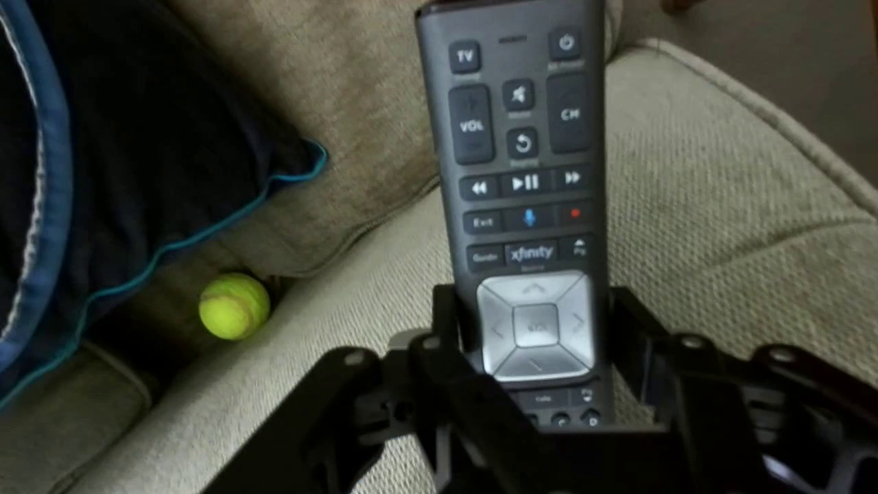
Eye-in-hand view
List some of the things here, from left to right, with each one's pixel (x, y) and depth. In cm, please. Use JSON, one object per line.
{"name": "dark blue pillow", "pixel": [126, 145], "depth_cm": 31.3}
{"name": "yellow tennis ball", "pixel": [232, 307], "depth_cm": 46.4}
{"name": "beige couch", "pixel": [732, 222], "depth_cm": 21.3}

